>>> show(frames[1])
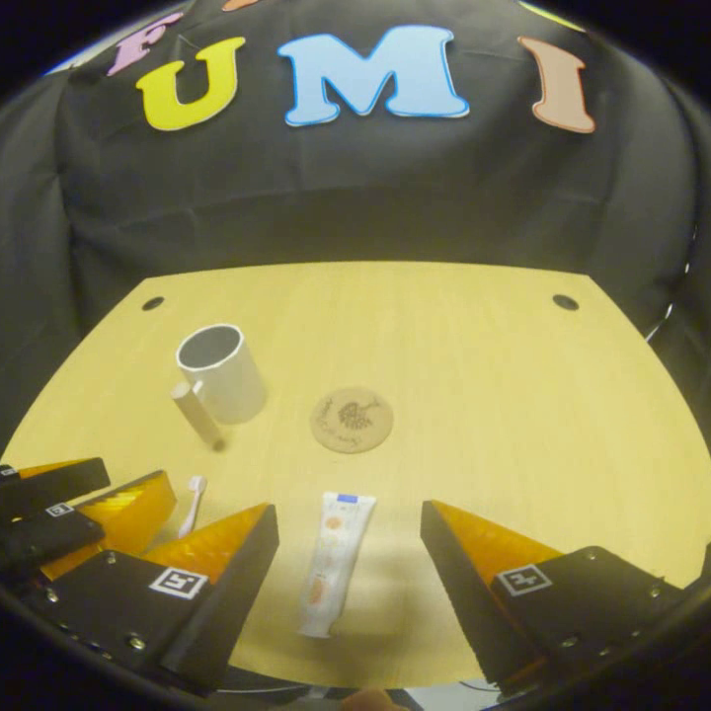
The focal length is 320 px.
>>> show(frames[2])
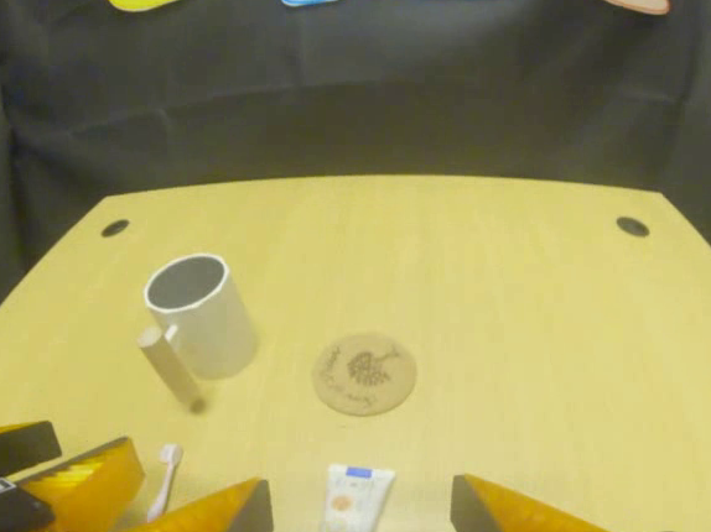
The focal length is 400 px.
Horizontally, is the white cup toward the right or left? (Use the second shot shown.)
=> left
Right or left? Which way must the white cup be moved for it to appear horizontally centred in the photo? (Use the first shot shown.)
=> right
